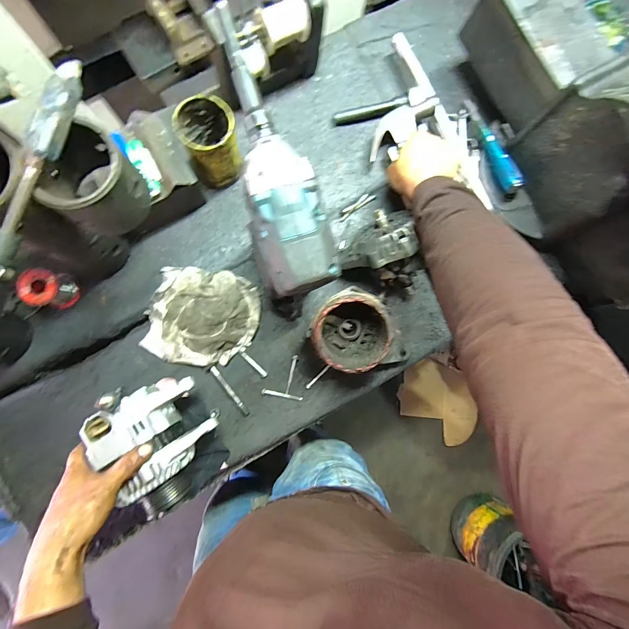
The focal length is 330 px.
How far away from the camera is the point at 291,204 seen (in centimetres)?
26.2

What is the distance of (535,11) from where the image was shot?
0.432 metres

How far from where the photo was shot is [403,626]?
205 mm

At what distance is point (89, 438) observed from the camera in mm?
407

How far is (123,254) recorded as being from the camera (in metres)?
0.504

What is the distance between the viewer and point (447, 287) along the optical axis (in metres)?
0.347

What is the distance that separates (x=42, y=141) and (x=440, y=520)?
147.8 cm

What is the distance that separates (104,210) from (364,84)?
481 mm

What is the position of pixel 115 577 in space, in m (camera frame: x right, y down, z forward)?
(-0.634, 0.840, 1.037)

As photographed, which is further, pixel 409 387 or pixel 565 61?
pixel 409 387

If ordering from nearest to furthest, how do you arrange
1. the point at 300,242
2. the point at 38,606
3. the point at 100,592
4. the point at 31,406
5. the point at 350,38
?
the point at 300,242
the point at 38,606
the point at 31,406
the point at 350,38
the point at 100,592

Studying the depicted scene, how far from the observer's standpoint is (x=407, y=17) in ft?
1.931

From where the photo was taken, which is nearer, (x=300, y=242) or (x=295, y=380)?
(x=300, y=242)

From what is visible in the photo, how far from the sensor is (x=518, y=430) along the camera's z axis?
0.732ft

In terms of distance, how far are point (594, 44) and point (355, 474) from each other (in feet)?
2.313

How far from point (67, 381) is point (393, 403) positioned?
1082mm

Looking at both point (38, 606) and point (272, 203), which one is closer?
point (272, 203)

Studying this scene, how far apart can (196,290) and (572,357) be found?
1.562ft

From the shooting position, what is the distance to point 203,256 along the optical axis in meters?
0.536

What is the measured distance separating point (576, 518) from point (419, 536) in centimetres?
128.2

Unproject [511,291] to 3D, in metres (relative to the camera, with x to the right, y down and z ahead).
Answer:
(0.173, -0.020, 0.289)

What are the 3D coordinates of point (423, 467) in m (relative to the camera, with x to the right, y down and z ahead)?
(0.423, 0.594, 1.264)

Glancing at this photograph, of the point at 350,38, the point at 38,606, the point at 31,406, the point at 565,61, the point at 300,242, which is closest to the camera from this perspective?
the point at 300,242
